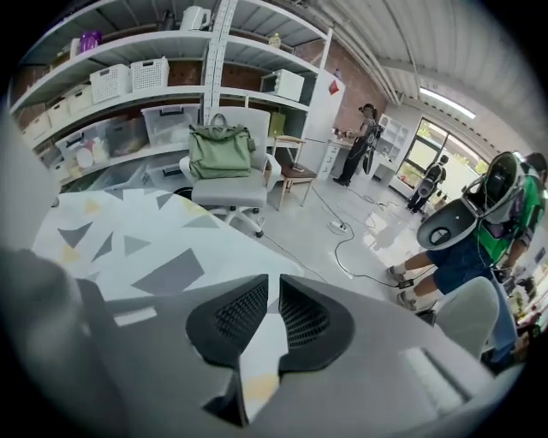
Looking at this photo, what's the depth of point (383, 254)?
117.7 centimetres

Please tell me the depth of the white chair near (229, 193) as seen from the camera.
73.1 centimetres

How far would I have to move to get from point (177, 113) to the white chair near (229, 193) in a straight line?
70.3 centimetres

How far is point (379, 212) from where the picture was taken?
186.1 centimetres

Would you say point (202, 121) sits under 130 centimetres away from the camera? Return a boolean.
true

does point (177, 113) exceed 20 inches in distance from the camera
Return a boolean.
true

